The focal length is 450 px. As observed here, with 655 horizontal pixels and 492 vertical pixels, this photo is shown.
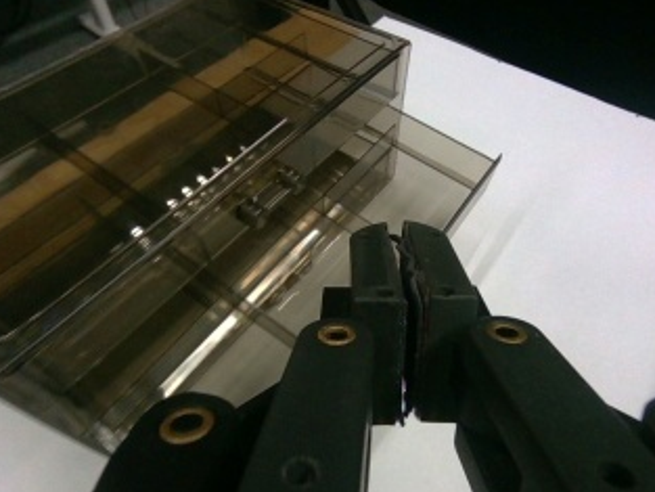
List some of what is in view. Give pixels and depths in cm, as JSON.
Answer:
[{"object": "box", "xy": [256, 199], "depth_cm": 19.9}]

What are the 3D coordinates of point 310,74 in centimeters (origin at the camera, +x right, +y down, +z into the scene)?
(-1.0, -10.8, 28.6)

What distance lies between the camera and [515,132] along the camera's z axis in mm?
351

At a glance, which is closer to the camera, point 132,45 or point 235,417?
point 235,417

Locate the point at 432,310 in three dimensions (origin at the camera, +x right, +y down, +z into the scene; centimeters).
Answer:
(1.8, 1.1, 7.8)

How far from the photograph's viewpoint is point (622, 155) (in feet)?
1.094

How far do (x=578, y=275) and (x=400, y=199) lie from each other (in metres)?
0.123

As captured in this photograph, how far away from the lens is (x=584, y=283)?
10.65 inches

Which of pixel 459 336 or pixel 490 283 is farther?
pixel 490 283

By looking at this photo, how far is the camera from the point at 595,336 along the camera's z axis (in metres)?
0.251

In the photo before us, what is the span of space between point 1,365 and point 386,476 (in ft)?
0.532

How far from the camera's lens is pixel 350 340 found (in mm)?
72

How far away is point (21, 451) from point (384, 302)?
22.9cm

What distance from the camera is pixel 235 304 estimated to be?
0.229 metres

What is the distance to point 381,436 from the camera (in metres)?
0.222

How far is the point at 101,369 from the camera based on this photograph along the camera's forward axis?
0.571ft

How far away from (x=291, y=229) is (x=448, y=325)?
0.166 meters
